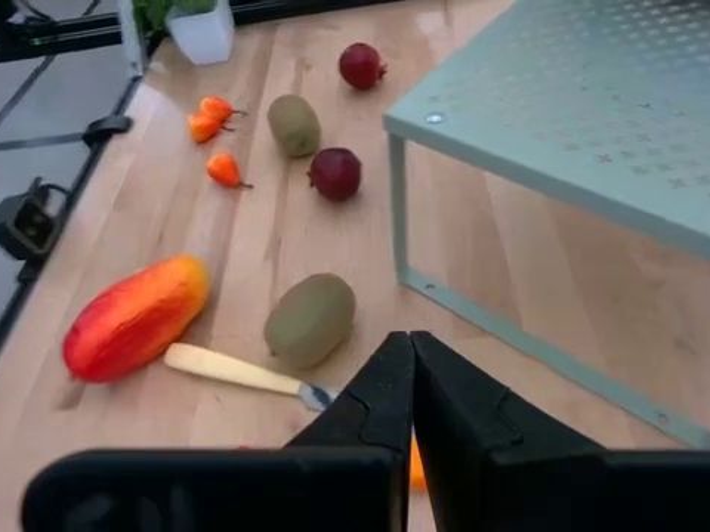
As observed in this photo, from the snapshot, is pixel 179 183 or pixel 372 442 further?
pixel 179 183

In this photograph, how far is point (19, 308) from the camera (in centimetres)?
42.5

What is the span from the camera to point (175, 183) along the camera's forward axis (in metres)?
0.502

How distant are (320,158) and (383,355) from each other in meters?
0.357

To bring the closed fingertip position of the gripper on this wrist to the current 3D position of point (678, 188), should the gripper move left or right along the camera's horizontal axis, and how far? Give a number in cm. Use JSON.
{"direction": "right", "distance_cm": 12.7}

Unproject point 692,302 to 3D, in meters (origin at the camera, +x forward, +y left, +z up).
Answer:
(0.331, -0.238, -0.025)

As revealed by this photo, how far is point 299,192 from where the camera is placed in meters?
0.464

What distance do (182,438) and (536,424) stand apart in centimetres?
31.5

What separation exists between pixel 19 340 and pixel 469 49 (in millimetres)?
420

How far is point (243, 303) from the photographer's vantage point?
391mm

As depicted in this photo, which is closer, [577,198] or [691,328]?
[577,198]

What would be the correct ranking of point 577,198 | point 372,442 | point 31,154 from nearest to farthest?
point 372,442, point 577,198, point 31,154

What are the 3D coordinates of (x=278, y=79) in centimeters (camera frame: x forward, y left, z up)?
(60.3, 9.6, 23.6)

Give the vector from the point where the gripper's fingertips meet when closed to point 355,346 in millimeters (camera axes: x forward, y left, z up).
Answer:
(242, 11, -40)

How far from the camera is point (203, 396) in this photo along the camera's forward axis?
1.129 feet

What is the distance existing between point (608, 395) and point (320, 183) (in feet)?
0.913

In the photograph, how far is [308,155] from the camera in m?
0.497

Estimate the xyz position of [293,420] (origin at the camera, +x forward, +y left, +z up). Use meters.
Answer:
(0.323, 0.042, -0.105)

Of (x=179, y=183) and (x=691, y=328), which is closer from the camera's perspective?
(x=691, y=328)

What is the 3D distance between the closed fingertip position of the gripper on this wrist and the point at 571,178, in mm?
149

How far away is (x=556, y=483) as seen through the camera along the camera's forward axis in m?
0.041

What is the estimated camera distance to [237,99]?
0.588 meters

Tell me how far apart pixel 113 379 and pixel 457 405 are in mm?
342

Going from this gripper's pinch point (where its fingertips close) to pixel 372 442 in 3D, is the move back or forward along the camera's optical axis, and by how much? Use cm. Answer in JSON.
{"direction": "back", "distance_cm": 5.0}

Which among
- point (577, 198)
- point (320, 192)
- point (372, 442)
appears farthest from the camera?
point (320, 192)

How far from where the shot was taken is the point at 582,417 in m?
0.295

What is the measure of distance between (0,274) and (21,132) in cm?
95.5
